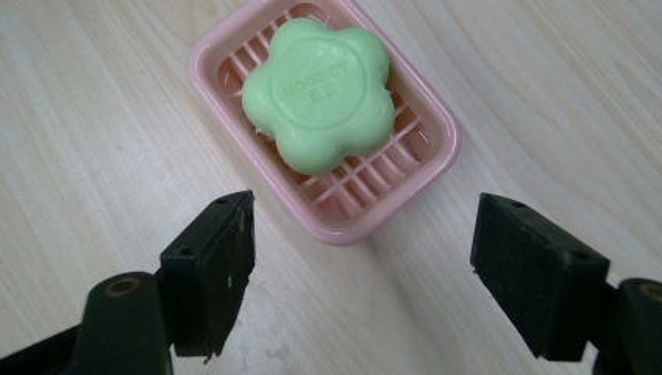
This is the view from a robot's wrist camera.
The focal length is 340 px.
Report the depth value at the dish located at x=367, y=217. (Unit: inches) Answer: 5.9 inches
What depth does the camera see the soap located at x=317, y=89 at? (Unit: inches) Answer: 5.3 inches
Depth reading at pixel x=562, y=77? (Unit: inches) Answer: 7.3 inches
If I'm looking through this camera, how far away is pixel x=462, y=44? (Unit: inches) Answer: 7.4 inches
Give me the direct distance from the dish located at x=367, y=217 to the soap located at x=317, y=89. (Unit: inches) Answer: 2.3 inches
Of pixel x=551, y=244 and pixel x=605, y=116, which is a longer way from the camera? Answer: pixel x=605, y=116
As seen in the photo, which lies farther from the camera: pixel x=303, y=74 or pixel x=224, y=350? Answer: pixel x=224, y=350
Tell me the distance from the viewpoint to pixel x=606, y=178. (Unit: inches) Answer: 7.0 inches
